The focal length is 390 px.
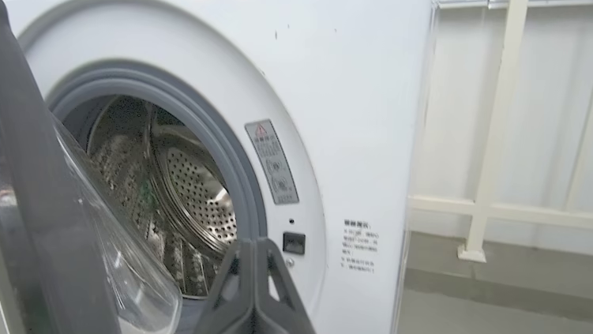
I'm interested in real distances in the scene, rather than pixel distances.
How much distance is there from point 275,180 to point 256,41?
0.122 meters

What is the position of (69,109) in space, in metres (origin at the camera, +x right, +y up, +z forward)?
(-0.260, 0.068, 0.422)

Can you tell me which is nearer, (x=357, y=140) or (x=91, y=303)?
(x=91, y=303)

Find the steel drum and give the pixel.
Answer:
[178,195]

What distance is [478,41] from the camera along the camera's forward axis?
116.9 centimetres

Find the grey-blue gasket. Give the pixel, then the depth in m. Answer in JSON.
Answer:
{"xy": [224, 132], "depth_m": 0.374}

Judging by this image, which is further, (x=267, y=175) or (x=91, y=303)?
(x=267, y=175)

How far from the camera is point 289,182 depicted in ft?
1.199

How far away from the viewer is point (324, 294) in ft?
1.177

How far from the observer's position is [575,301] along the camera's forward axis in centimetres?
103.6

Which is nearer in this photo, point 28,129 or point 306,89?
point 28,129

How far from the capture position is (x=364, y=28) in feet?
0.992

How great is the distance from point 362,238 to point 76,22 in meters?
0.357

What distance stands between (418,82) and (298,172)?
121mm

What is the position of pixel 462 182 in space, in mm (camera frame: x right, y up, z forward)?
(490, -52, 1250)

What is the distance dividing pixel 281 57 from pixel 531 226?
4.024 feet

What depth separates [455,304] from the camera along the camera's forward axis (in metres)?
1.095

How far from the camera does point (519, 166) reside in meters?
1.198

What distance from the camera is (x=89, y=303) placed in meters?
0.147
